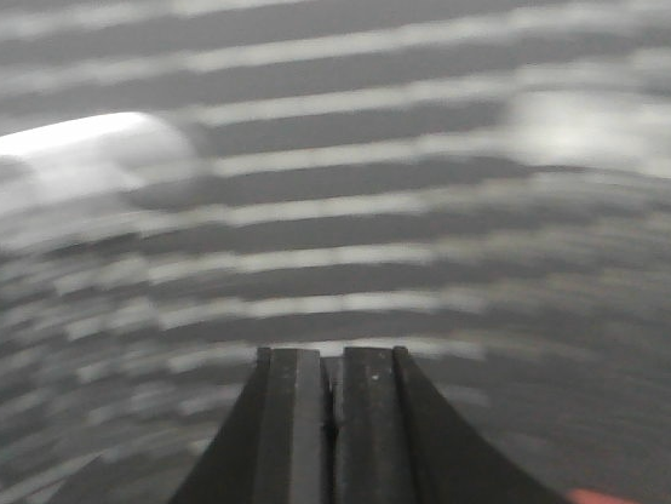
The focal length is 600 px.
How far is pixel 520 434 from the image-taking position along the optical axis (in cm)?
20.8

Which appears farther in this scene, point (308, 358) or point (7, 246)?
point (7, 246)

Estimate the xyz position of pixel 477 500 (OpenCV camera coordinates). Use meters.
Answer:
(0.015, 0.027, 0.066)

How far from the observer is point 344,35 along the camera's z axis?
6.63 inches

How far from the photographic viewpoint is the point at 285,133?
0.18 m

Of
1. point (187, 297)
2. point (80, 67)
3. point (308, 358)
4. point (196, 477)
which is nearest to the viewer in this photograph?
point (196, 477)

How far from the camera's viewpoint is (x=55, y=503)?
0.836 ft

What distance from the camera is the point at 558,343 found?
0.683ft

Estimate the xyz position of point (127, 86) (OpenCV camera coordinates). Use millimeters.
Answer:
(-57, -46, 165)

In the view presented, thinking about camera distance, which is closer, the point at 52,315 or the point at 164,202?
the point at 164,202

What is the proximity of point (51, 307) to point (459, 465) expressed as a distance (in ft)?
0.61

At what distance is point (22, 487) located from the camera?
0.25 metres

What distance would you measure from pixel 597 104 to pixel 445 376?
0.337ft

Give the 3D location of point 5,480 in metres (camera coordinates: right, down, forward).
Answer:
(-0.137, 0.095, 0.254)

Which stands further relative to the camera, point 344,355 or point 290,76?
point 290,76

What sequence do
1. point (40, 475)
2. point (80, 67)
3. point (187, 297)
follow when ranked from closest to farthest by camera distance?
1. point (80, 67)
2. point (187, 297)
3. point (40, 475)

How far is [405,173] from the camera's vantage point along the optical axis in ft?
0.60

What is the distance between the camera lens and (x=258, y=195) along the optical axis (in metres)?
0.19

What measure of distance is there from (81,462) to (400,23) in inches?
8.17

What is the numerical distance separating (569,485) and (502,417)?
3.7cm

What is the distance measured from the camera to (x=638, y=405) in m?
0.20

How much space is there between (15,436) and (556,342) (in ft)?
0.69

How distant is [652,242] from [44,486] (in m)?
0.25
